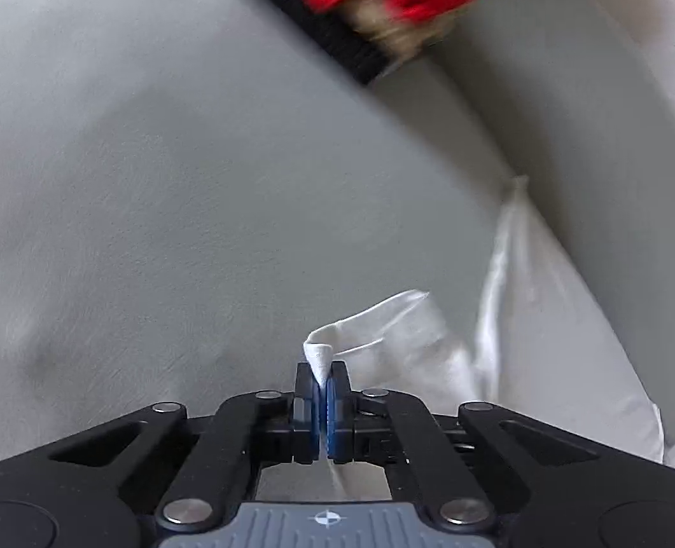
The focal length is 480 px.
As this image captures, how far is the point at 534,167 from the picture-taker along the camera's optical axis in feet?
1.892

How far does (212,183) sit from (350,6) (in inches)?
8.56

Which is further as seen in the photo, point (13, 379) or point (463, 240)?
point (463, 240)

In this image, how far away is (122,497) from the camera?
0.062 meters

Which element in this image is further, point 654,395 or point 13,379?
point 654,395

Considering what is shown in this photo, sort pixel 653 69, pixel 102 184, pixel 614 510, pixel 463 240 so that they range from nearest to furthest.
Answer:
pixel 614 510 < pixel 102 184 < pixel 463 240 < pixel 653 69

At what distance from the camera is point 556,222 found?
58.8cm

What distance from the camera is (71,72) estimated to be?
18.7 cm

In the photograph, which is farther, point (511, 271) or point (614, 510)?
point (511, 271)

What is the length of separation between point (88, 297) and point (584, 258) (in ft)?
2.017

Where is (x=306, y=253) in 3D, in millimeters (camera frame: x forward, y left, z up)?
(248, 16, 11)

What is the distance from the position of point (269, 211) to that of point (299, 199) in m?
0.027

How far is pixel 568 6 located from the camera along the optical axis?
509mm

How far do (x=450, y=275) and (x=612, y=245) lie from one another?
0.380m

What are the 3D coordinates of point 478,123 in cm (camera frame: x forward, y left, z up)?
(58.0, -18.6, 19.8)

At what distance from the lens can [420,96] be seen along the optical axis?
460 millimetres

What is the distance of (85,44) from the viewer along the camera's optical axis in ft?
0.655

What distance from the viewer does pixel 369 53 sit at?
1.166 feet

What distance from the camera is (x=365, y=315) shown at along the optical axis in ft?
0.833

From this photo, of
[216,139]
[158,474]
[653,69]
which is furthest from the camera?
[653,69]

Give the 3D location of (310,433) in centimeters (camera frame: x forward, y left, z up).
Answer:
(10.2, 0.6, -3.6)

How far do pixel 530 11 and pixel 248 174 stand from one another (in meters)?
0.514

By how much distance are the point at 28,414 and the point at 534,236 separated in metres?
0.508
